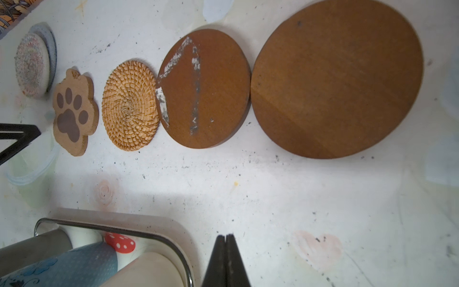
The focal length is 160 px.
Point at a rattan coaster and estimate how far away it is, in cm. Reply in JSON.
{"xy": [129, 114], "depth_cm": 20.8}
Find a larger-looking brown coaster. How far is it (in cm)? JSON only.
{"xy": [337, 78], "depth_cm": 11.6}
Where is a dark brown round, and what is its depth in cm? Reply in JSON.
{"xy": [203, 91], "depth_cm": 15.8}
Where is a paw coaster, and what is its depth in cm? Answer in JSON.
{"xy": [74, 104], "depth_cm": 25.2}
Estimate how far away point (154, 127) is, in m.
0.192
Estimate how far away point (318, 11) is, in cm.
11.9
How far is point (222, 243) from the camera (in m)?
0.083
